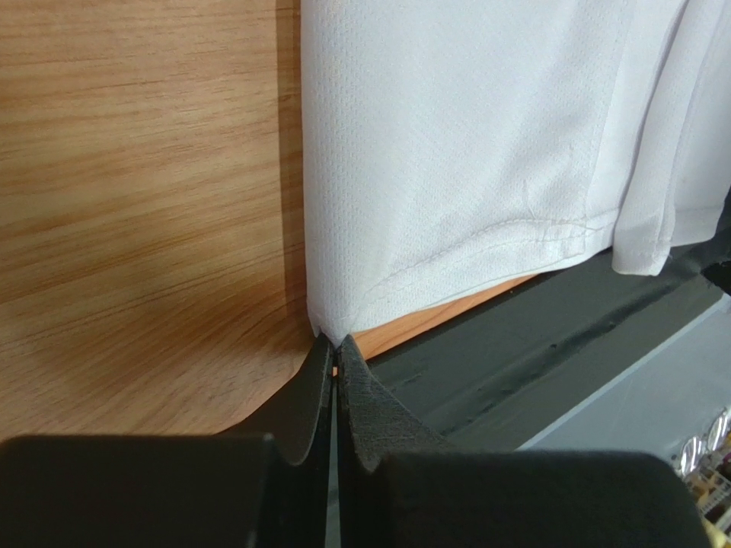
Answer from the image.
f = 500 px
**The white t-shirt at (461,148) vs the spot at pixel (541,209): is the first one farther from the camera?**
No

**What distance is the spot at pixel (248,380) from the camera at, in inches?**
Roughly 5.5 inches

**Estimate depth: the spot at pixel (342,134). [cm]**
Roughly 11.6 centimeters

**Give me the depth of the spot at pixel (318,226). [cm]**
Roughly 12.6 centimeters

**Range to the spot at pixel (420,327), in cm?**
Roughly 18.0 centimeters

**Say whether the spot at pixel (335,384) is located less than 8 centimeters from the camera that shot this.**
No

